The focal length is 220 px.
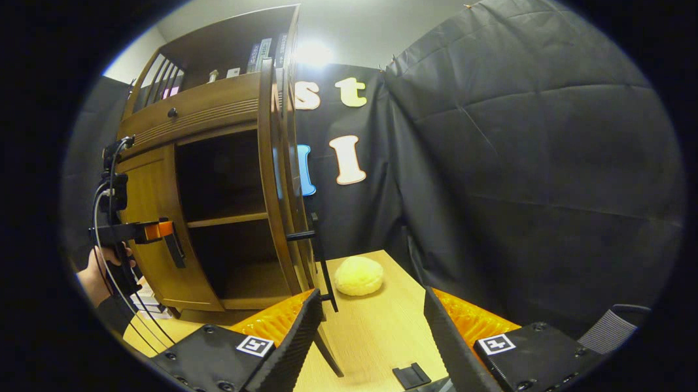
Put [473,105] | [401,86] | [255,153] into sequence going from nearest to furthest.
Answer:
[473,105], [255,153], [401,86]

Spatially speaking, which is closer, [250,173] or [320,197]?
[250,173]

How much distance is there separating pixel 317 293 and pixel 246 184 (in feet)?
2.33

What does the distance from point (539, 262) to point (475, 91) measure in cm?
68.1

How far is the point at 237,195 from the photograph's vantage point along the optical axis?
716 millimetres

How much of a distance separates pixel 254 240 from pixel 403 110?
40.66 inches

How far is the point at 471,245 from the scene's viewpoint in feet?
2.45

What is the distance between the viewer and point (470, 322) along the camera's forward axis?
0.08 meters

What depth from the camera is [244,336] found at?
0.07 m

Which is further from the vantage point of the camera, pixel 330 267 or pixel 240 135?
pixel 330 267

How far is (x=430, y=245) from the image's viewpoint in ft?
3.19

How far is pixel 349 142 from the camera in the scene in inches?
46.32

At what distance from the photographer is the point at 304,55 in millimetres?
1158

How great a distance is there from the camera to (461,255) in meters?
0.82

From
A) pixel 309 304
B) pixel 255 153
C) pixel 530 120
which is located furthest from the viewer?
pixel 255 153

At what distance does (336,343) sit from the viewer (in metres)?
0.41

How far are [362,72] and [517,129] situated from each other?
1.16 metres

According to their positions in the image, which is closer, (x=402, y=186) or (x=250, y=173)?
(x=250, y=173)

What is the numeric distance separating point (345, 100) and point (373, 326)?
129.4cm

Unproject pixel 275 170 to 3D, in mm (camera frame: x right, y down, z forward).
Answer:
(-62, -25, 168)

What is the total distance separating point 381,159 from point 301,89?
69.4 centimetres

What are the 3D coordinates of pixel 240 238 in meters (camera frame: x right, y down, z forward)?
(-0.440, 0.187, 0.750)

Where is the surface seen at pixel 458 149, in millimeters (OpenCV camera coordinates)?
(409, -206, 701)
